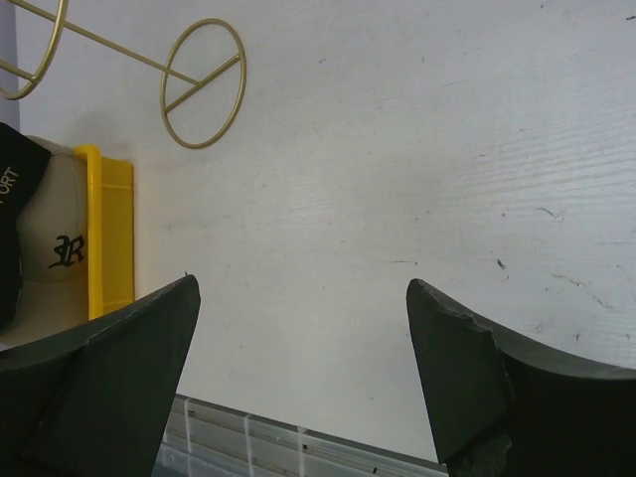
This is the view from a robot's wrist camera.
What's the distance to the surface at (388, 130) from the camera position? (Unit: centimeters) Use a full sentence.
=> The distance between the lens and the surface at (388, 130) is 31.6 centimetres.
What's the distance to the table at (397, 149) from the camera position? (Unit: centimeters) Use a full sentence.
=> The distance between the lens and the table at (397, 149) is 31.2 centimetres.
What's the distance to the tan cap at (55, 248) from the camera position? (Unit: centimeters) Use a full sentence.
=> The distance between the lens and the tan cap at (55, 248) is 44.6 centimetres.
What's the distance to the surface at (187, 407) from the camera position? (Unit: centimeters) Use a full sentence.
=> The distance between the lens and the surface at (187, 407) is 46.8 centimetres.
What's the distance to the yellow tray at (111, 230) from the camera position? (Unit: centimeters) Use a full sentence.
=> The distance between the lens and the yellow tray at (111, 230) is 49.1 centimetres.
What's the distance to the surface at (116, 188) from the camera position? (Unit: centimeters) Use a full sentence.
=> The distance between the lens and the surface at (116, 188) is 49.6 centimetres.
